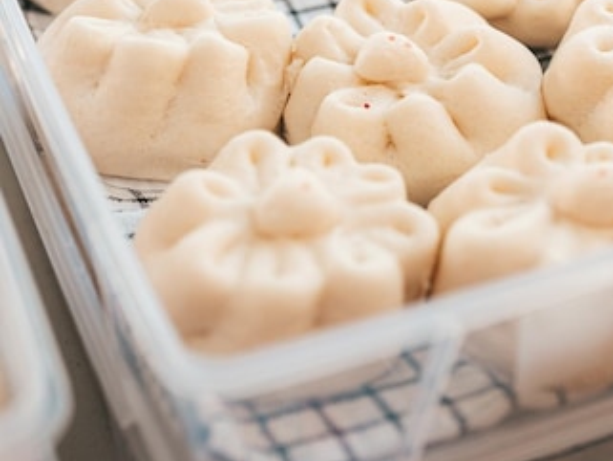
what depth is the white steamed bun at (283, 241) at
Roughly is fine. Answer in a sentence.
That's 675 mm.
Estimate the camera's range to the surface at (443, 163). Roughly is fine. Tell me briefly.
Depth: 741 mm.
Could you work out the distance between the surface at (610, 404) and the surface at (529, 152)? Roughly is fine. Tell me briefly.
Roughly 87 mm.
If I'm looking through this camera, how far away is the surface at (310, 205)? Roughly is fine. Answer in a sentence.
It's roughly 673 mm from the lens.
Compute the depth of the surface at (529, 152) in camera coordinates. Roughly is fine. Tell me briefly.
About 707 mm.
